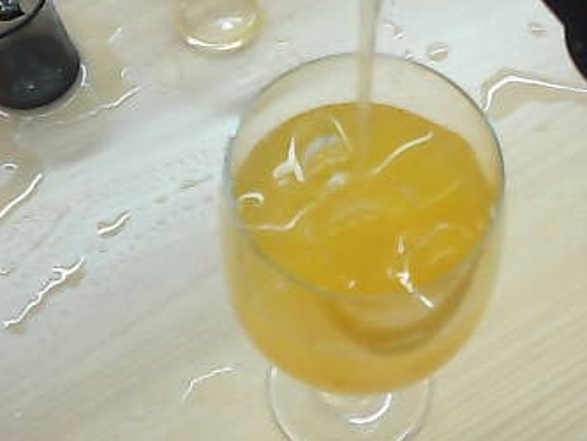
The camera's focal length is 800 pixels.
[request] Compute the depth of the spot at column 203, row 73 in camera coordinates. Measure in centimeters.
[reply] 43.4 centimeters
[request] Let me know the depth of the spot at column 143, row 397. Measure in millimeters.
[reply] 361 millimeters
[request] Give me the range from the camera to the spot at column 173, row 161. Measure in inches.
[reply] 16.2 inches
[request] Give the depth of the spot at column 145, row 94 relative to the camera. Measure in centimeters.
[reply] 42.9 centimeters
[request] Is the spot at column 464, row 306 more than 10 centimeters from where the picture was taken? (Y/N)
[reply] Y
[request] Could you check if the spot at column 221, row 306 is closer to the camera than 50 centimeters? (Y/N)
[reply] Y
